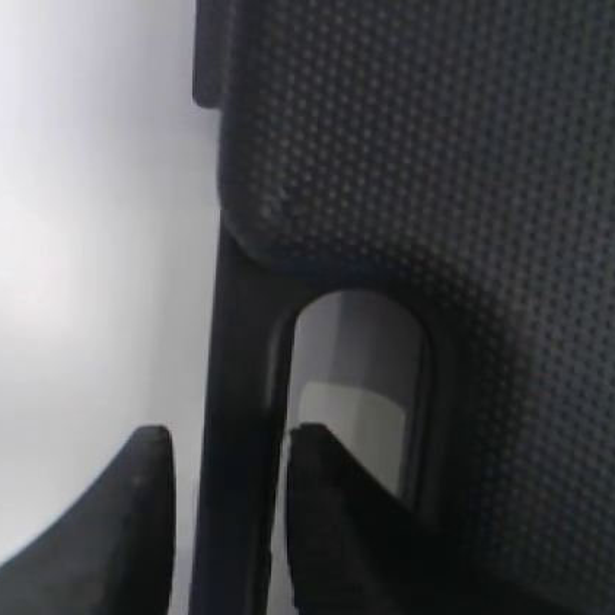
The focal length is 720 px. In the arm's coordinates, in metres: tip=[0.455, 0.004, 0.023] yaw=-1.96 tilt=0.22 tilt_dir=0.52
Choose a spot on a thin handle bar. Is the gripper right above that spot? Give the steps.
Thin handle bar: pixel (239, 335)
Where the gripper would land: (237, 491)
Offset right in the picture: about 0.000 m
Offset up in the picture: about 0.028 m
Picture right, in the arm's axes = (cos(yaw), sin(yaw)) = (cos(-1.96), sin(-1.96)) = (-0.379, -0.925)
Picture up, in the arm's axes = (-sin(yaw), cos(yaw)) = (0.925, -0.379)
Move = offset right * picture right + offset up * picture up = 0.000 * (-0.379, -0.925) + 0.028 * (0.925, -0.379) = (0.026, -0.011) m
New position = tip + move = (0.455, 0.004) + (0.026, -0.011) = (0.481, -0.007) m
Distance to move = sqrt(0.026^2 + (-0.011)^2) = 0.028 m
Lined up (within 0.02 m)? 0.028 >= 0.02, so no
